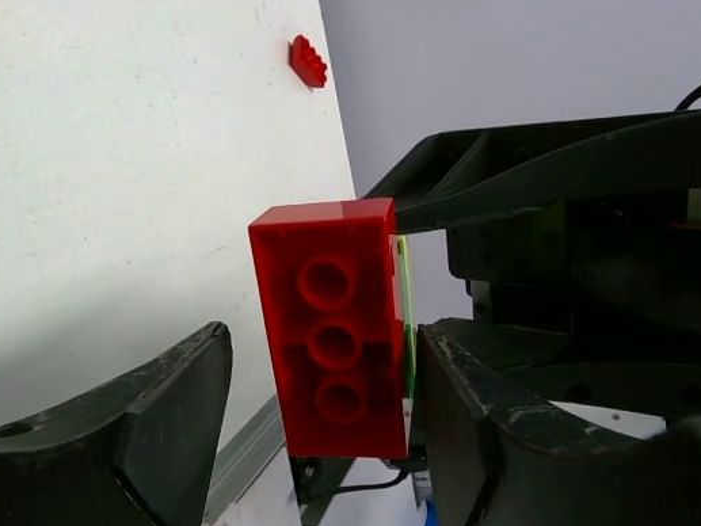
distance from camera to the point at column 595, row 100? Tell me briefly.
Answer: 27.6 inches.
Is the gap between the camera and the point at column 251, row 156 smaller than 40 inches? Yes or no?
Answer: yes
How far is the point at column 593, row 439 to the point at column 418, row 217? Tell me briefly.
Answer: ~3.9 inches
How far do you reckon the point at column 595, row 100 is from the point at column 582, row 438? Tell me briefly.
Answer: approx 28.9 inches
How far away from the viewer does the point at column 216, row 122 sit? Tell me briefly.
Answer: Looks like 18.5 inches.
